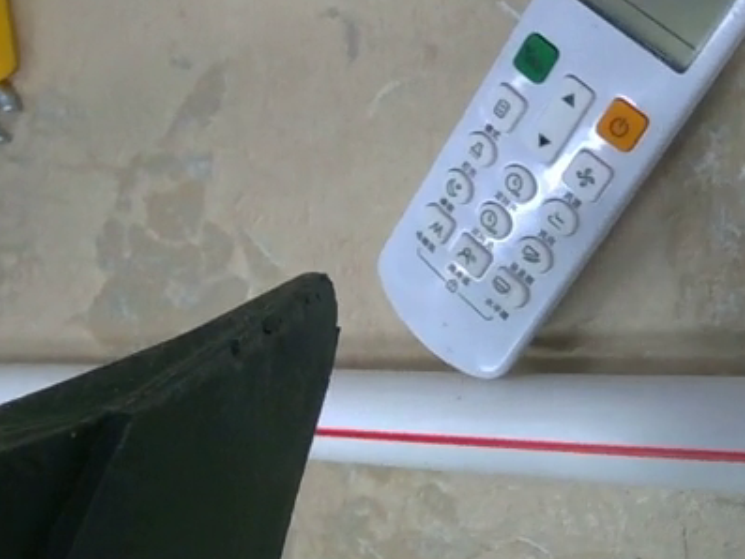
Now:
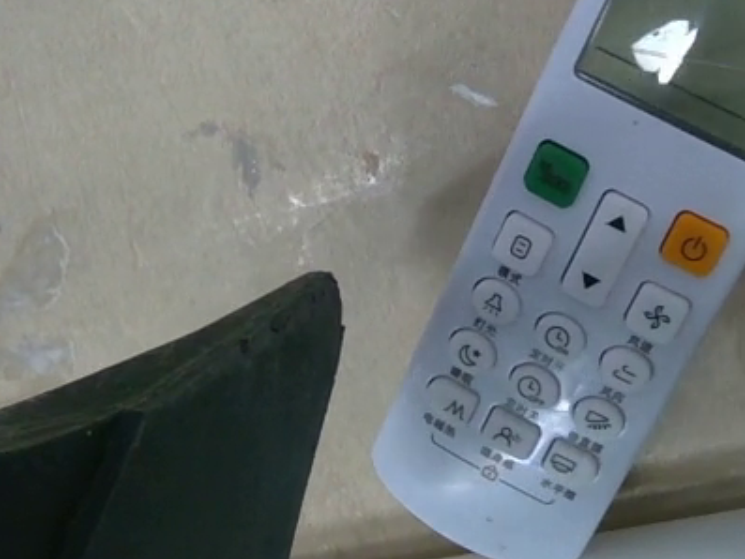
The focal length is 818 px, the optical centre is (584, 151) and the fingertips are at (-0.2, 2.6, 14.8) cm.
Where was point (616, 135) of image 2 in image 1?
[581, 34]
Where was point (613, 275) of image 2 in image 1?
[560, 140]
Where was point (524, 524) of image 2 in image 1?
[468, 332]
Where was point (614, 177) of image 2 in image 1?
[574, 65]
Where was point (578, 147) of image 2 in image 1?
[555, 40]
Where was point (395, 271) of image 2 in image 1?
[431, 136]
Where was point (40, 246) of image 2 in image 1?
[211, 83]
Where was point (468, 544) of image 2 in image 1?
[427, 343]
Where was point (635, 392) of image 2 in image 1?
[562, 239]
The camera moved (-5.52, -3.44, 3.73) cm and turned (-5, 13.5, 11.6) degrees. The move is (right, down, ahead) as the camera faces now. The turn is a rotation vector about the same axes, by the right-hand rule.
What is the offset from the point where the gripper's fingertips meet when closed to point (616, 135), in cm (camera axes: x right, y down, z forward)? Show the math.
In image 1: (581, 34)
Lens distortion: small
Without the rotation = (581, 34) rotated by (5, -13.5, -11.6) degrees = (351, -22)
Shift in x = 351 − 616 = -265 px
Pixels from centre = 351 − 584 = -233 px
Depth = (focal length × move right − pixels from centre × move ahead) ÷ shift = (818 × (-5.52) − (-233) × 3.73) ÷ (-265) = (-4515.36 − (-869.09)) ÷ (-265) = -3646.27 ÷ (-265) = 13.8 cm
Right of the camera = (x − centre x) × depth ÷ focal length = (616 − 584) × 13.8 ÷ 818 = 0.5 cm
Down from the camera = (y − centre y) × depth ÷ focal length = (135 − 151) × 13.8 ÷ 818 = -0.3 cm
Offset = (right, down, depth) − fingertips = (0.5, -0.3, 13.8) − (-0.2, 2.6, 14.8) = (0.7, -2.9, -1.0) cm
Is that point where the fingertips would close? no
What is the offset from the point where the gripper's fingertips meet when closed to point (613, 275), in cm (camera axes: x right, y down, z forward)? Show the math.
In image 1: (560, 140)
Lens distortion: small
Without the rotation = (560, 140) rotated by (5, -13.5, -11.6) degrees = (353, 92)
Shift in x = 353 − 613 = -260 px
Pixels from centre = 353 − 584 = -231 px
Depth = (focal length × move right − pixels from centre × move ahead) ÷ shift = (818 × (-5.52) − (-231) × 3.73) ÷ (-260) = (-4515.36 − (-861.63)) ÷ (-260) = -3653.73 ÷ (-260) = 14.1 cm
Right of the camera = (x − centre x) × depth ÷ focal length = (613 − 584) × 14.1 ÷ 818 = 0.5 cm
Down from the camera = (y − centre y) × depth ÷ focal length = (275 − 151) × 14.1 ÷ 818 = 2.1 cm
Offset = (right, down, depth) − fingertips = (0.5, 2.1, 14.1) − (-0.2, 2.6, 14.8) = (0.7, -0.5, -0.7) cm
Is that point where the fingertips would close? yes
